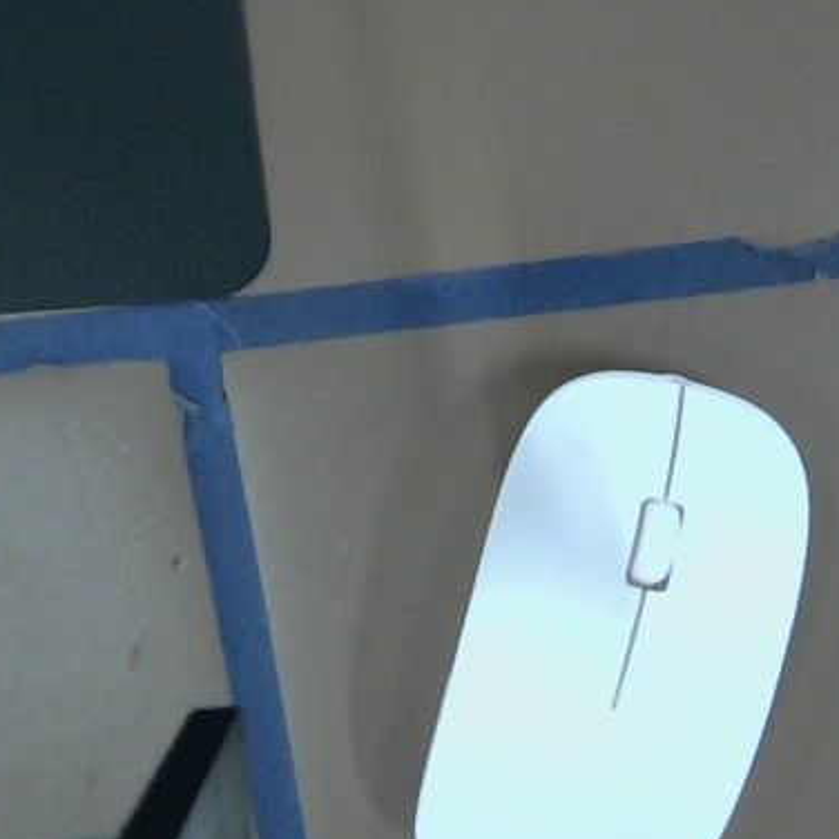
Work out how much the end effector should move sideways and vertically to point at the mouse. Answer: You'd go 1.5 centimeters to the right and 0.8 centimeters up.
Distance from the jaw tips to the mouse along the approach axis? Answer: Roughly 2.7 centimeters ahead of the tips.
